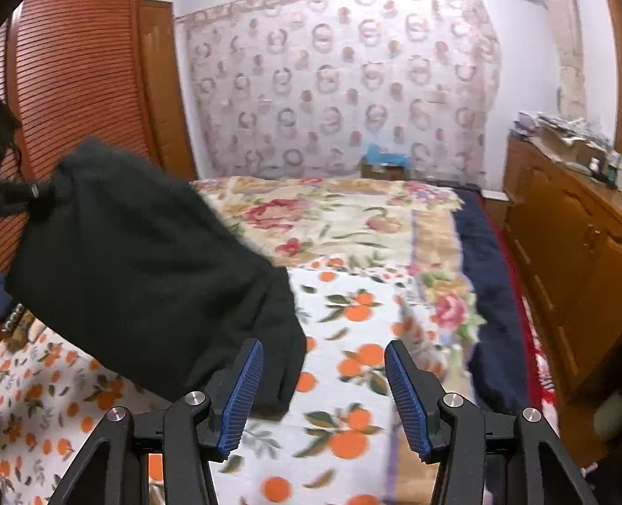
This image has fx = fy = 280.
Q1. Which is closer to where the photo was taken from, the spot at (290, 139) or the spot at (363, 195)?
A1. the spot at (363, 195)

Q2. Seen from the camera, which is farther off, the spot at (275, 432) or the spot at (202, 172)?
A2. the spot at (202, 172)

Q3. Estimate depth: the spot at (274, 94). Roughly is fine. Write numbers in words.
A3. one hundred eighty-one centimetres

